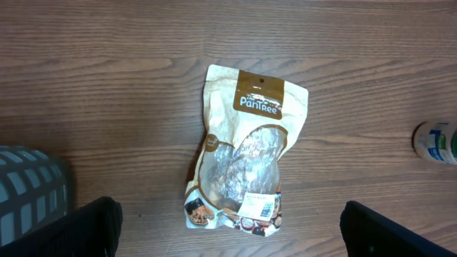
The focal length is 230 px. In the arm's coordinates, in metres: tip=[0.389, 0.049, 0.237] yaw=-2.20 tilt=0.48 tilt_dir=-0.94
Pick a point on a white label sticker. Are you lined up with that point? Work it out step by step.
White label sticker: at (258, 206)
Where the gripper would land: (203, 153)
Gap right in the image ≈ 0.073 m
Gap up in the image ≈ -0.071 m
Image right, in the arm's axes = (cos(yaw), sin(yaw)) = (cos(-2.20), sin(-2.20)) = (-0.589, -0.808)
Image up, in the arm's axes = (-sin(yaw), cos(yaw)) = (0.808, -0.589)
Move = gap right · image right + gap up · image up = 0.073 · (-0.589, -0.808) + (-0.071) · (0.808, -0.589) = (-0.100, -0.017) m
Goal = tip + move = (0.389, 0.049) + (-0.100, -0.017) = (0.289, 0.032) m
Distance to move = √((-0.100)² + (-0.017)²) = 0.101 m
Lined up (within 0.02 m)? 0.101 ≥ 0.02, so no
